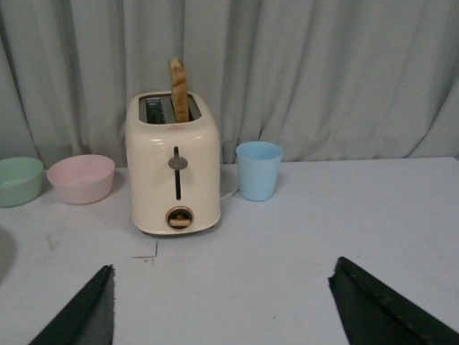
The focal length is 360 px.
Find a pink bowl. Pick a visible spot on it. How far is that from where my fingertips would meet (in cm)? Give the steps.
Where the fingertips would meet: at (206, 268), depth ≈ 10.0 cm
Pink bowl: at (85, 186), depth ≈ 59.0 cm
Ahead = object depth - fingertip depth = 59.0 - 10.0 = 49.0 cm
Right of the fingertips ≈ -16.2 cm
Down from the fingertips ≈ -2.6 cm
Distance = √(ahead² + right² + down²) = √(49.0² + (-16.2)² + (-2.6)²) = 51.7 cm
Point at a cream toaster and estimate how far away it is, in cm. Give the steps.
Location: (173, 157)
Edge pixels: (128, 164), (219, 161)
Span in pixels = √((219 - 128)² + (164 - 161)²) = 91 px
Actual span ≈ 12.4 cm
Depth = focal length · actual span / span in pixels = 360 · 12.4 / 91 = 49.1 cm
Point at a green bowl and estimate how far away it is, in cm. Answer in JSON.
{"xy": [21, 186], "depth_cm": 60.0}
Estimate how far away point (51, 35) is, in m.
0.574
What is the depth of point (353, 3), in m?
0.565
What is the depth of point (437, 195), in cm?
61.5
